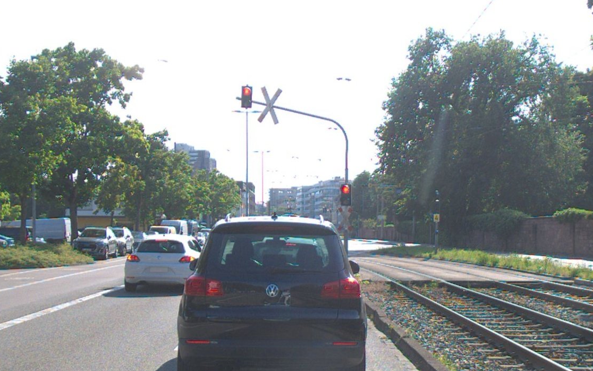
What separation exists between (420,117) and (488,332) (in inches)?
2394

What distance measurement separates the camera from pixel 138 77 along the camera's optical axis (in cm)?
5284

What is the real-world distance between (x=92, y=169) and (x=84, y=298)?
33137mm

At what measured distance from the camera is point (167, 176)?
74406 millimetres

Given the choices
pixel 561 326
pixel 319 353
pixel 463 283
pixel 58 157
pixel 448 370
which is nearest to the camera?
pixel 319 353

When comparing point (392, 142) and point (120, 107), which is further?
point (392, 142)

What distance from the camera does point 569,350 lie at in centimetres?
1153

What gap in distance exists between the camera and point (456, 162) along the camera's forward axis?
69145 mm

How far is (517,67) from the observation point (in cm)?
7256

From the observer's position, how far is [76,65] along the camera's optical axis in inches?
1995

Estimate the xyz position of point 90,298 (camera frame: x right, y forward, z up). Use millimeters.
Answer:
(-4540, 18888, -2374)

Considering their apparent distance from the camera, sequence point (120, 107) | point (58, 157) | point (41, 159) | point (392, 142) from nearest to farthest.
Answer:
point (41, 159), point (58, 157), point (120, 107), point (392, 142)

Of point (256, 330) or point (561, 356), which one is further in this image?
point (561, 356)

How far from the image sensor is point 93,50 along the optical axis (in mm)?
51028

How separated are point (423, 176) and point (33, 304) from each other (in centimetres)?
5699

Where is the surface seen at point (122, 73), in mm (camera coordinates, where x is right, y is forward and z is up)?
(-10541, 52654, 6424)

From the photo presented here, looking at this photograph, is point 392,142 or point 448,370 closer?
point 448,370

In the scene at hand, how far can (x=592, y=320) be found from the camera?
15.1 meters

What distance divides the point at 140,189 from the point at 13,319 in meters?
57.0

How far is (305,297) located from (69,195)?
4847 centimetres

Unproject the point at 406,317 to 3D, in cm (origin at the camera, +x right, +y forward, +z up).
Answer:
(202, 1556, -229)

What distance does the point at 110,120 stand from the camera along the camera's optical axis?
49.7 metres

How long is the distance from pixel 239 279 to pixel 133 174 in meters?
57.6
